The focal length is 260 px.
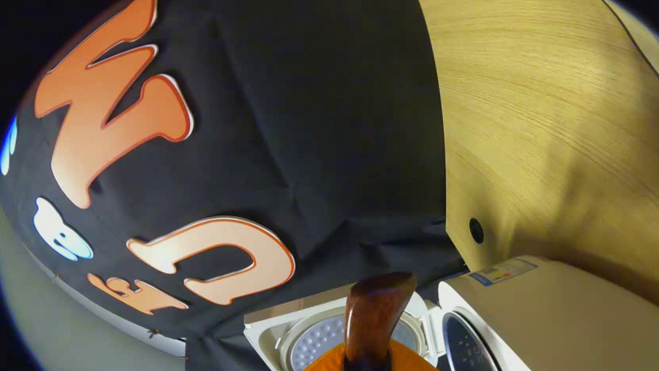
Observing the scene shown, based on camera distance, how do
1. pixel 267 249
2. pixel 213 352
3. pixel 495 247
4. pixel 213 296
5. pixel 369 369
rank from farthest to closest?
1. pixel 213 352
2. pixel 213 296
3. pixel 267 249
4. pixel 495 247
5. pixel 369 369

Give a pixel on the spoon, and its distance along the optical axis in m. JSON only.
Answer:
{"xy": [374, 318], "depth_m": 0.085}

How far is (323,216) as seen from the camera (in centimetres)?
42.3

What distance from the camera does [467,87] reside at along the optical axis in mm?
298

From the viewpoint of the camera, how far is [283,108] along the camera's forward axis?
315 mm

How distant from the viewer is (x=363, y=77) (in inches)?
12.69

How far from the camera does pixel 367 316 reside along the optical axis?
0.085 metres

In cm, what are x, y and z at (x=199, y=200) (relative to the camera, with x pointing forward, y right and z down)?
(34.5, -19.6, 1.7)

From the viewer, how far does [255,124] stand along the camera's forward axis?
315 mm

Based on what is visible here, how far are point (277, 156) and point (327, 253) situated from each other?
25.7cm

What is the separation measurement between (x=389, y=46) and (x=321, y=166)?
22.8 centimetres

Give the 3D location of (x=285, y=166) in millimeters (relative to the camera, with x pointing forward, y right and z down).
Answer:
(358, -62, -32)

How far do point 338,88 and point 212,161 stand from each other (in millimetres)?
200

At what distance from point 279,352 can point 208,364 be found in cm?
82.2

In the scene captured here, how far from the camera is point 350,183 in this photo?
404 mm

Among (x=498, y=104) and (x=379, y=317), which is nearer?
(x=379, y=317)

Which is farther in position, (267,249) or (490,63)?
(267,249)

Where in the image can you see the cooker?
[567,333]

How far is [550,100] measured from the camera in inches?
6.43
